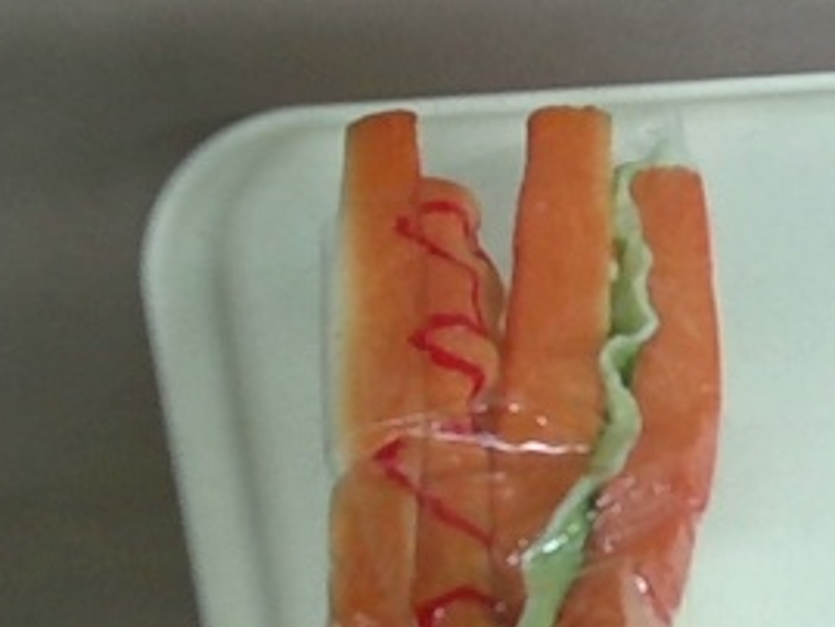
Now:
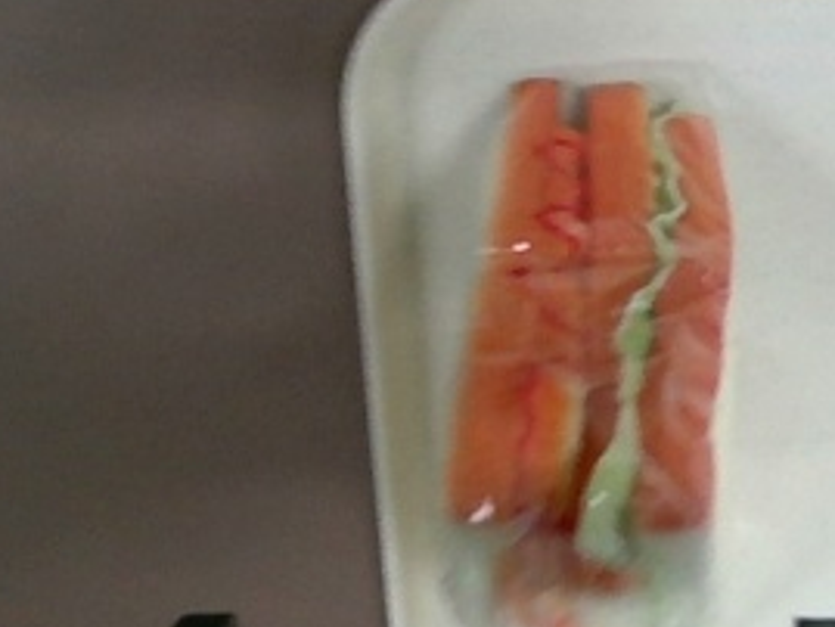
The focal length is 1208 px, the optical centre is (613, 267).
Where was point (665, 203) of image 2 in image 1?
moved
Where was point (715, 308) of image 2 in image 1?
moved
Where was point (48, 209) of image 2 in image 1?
out of view
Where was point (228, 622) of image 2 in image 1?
on the gripper
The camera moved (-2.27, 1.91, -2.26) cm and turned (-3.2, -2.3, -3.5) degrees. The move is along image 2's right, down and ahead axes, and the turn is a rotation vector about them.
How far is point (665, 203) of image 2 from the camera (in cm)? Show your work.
Match in image 1: it moved, so can't triangulate
Estimated depth ≈ 23.1 cm
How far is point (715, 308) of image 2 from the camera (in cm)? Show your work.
Match in image 1: it moved, so can't triangulate
Estimated depth ≈ 21.5 cm
